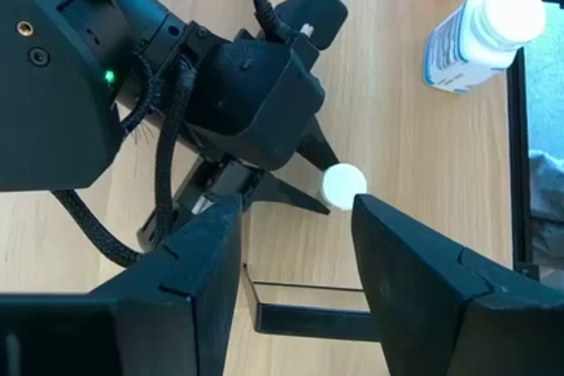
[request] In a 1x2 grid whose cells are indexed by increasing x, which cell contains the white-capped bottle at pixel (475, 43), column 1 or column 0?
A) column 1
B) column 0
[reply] A
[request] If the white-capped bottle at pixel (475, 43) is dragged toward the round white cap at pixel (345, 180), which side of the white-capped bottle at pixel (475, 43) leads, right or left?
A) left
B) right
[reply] A
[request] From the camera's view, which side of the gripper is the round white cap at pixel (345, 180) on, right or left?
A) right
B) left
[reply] A
